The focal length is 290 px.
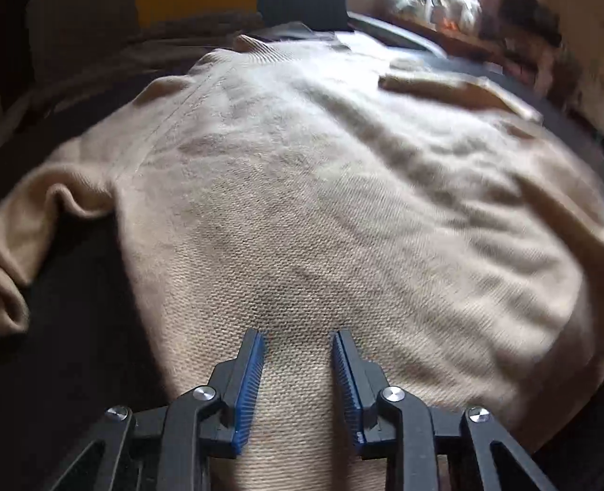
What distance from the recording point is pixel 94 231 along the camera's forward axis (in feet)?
0.586

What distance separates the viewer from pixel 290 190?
0.546 ft

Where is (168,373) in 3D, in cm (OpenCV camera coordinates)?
(-5.3, 5.0, 10.1)

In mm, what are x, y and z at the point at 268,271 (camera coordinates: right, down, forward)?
(-15, 12, 133)

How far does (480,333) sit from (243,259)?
0.385 feet

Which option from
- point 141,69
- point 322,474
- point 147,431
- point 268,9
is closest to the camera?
point 147,431

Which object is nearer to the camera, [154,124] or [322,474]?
[322,474]

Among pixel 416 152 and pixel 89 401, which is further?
pixel 416 152

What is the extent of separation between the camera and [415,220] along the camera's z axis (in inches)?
6.23

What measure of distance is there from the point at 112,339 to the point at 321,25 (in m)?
1.123

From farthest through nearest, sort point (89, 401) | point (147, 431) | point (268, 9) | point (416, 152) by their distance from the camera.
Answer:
point (268, 9) > point (416, 152) > point (89, 401) > point (147, 431)

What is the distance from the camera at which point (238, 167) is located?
18.1 centimetres

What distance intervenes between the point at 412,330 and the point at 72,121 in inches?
19.14

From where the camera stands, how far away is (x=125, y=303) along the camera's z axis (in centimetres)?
14.8

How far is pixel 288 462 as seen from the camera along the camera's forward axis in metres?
0.086

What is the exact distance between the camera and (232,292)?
126mm

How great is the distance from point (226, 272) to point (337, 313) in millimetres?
54

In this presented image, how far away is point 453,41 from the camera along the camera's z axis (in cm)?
93.7

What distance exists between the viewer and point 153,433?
0.196 feet

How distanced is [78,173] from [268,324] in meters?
0.176

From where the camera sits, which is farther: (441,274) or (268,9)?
(268,9)

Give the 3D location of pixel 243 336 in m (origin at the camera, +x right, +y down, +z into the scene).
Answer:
(-0.024, 0.037, 0.115)

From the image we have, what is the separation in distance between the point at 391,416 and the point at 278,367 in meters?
0.052
